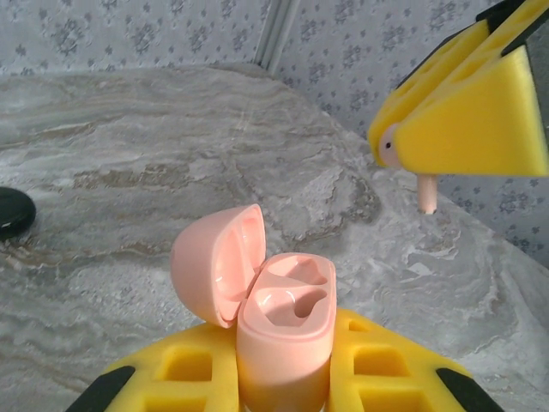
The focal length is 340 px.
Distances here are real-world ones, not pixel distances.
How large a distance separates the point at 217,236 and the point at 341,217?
37.9 cm

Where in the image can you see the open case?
(284, 320)

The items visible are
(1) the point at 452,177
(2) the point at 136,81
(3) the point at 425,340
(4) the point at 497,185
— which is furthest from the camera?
(1) the point at 452,177

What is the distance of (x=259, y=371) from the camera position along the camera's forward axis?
6.5 centimetres

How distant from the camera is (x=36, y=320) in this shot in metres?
0.227

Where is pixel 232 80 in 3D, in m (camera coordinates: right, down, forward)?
(-0.077, -0.238, 0.635)

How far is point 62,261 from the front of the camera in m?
0.263

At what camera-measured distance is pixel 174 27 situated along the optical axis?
1.874ft

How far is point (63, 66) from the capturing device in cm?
47.2

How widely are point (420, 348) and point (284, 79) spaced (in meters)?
0.808

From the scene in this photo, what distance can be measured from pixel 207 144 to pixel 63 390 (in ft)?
1.037

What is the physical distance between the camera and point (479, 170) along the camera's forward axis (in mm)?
88

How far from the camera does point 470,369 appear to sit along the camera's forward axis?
330 mm

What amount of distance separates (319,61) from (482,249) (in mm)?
497

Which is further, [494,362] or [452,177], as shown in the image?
[452,177]

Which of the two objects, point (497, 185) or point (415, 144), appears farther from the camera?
point (497, 185)

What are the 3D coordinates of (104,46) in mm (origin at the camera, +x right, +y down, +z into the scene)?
(-253, -239, 499)

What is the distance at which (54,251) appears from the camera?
0.267 m
